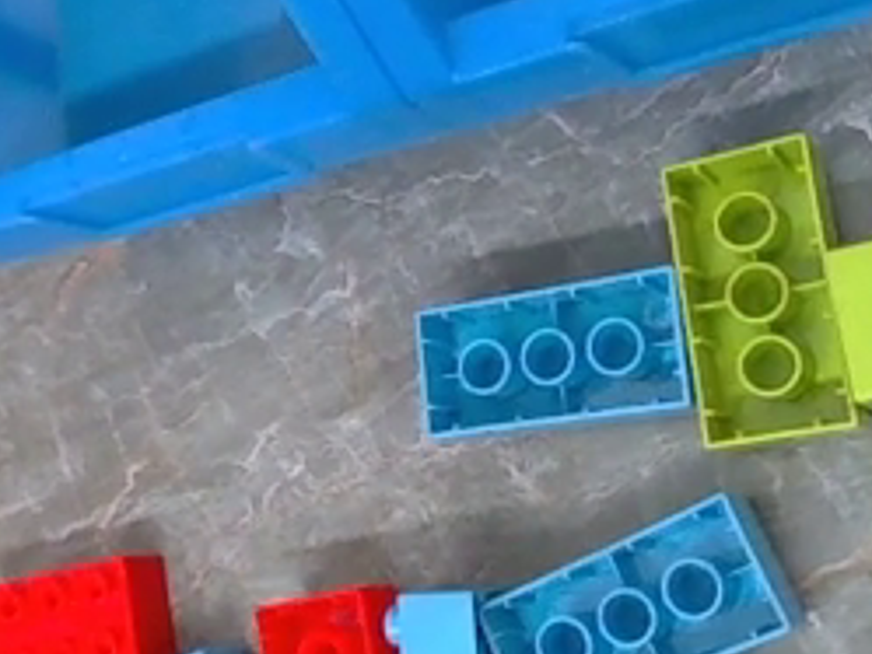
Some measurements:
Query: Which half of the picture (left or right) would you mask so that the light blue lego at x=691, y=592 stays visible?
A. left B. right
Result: A
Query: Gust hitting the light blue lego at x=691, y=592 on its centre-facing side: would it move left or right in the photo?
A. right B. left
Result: A
